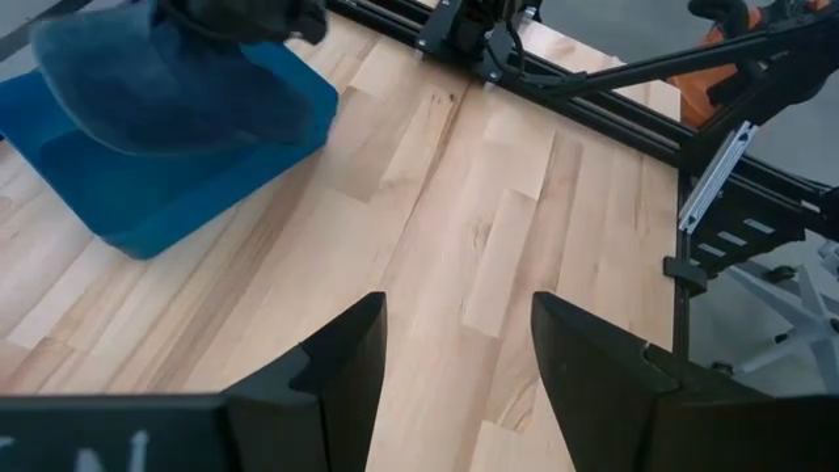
(1) Check whether the blue bin at pixel column 144, row 198 sits less than 20 centimetres away from the jaw tips.
(A) No (B) Yes
Solution: A
